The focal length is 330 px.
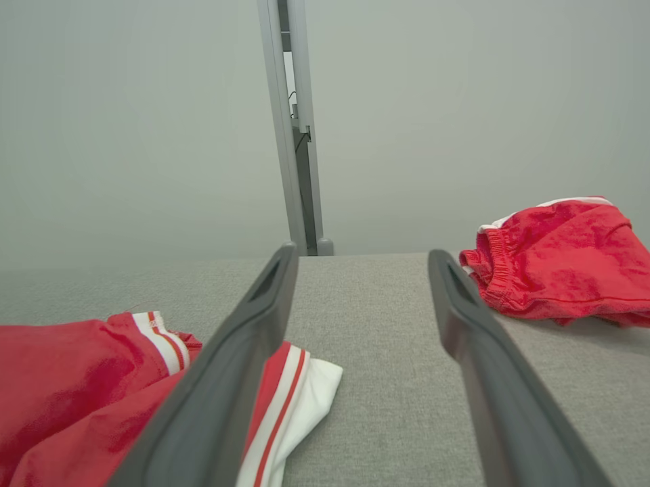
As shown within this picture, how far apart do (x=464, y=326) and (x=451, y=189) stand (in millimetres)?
714

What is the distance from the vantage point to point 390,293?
35.2 cm

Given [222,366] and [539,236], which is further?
[539,236]

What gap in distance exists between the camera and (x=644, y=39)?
0.55 m

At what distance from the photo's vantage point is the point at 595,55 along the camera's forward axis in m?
0.58

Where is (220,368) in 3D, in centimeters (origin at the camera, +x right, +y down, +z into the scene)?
(-2.1, 2.5, 7.0)

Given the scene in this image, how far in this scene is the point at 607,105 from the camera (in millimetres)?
612

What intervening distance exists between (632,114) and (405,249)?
573 mm

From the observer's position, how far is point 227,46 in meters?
0.64

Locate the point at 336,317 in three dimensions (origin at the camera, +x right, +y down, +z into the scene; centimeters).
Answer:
(1.2, 7.1, 32.1)

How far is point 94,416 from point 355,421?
145 millimetres

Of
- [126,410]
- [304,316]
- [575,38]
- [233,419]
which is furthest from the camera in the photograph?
[575,38]

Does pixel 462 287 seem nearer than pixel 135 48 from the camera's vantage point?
Yes

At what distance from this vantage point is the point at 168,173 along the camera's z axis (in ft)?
2.47

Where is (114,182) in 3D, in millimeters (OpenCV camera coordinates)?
(-457, -133, 772)

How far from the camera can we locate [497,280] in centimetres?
30.2

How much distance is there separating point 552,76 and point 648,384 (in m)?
0.63

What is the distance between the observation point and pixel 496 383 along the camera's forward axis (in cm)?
6.1

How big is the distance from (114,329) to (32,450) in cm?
9.7

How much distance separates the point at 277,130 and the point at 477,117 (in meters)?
0.42

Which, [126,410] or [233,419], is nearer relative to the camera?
[233,419]

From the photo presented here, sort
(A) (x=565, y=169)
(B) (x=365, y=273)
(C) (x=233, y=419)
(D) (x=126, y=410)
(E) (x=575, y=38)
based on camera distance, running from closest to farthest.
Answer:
1. (C) (x=233, y=419)
2. (D) (x=126, y=410)
3. (B) (x=365, y=273)
4. (E) (x=575, y=38)
5. (A) (x=565, y=169)

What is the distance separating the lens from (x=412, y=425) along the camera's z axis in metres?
0.21
